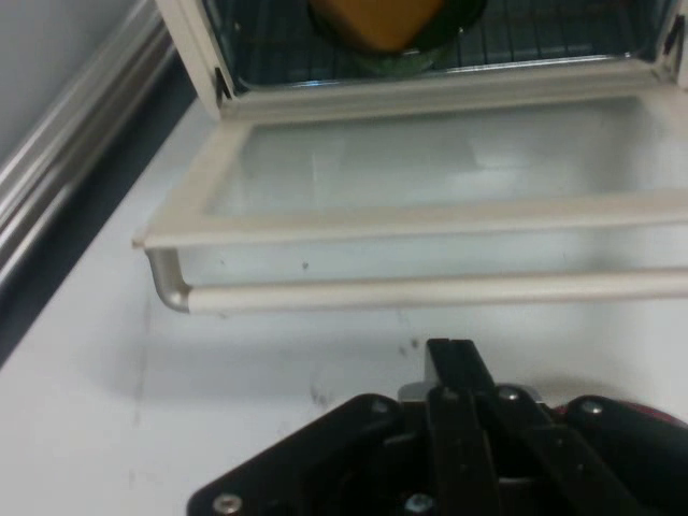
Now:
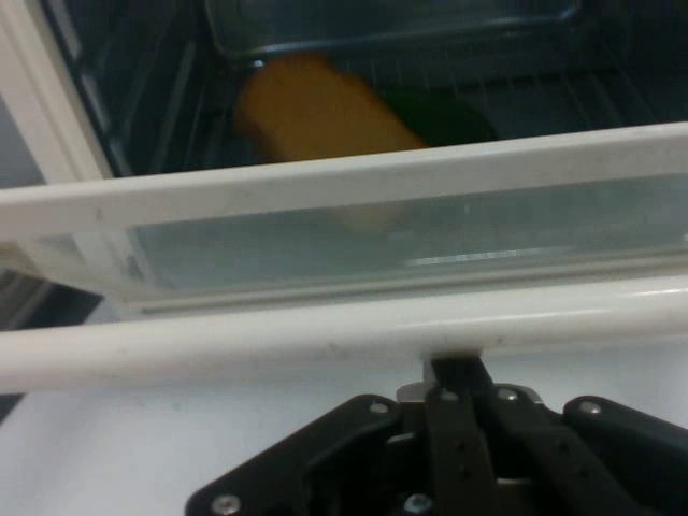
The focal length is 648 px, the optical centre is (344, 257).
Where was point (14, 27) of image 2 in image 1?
out of view
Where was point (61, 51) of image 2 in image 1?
out of view
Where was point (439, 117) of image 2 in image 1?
out of view
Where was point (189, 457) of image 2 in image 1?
[263, 208]
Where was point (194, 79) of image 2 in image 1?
out of view
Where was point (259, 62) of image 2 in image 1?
out of view
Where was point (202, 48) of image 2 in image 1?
out of view
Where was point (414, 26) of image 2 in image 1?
out of view
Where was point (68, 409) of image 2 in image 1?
[179, 177]
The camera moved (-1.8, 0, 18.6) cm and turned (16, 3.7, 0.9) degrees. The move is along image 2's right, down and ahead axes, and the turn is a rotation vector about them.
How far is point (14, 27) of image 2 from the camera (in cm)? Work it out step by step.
Same point in image 1: out of view, so can't triangulate
Depth ≈ 31.5 cm
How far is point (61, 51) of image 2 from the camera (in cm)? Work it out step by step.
Same point in image 1: out of view, so can't triangulate
Depth ≈ 34.3 cm
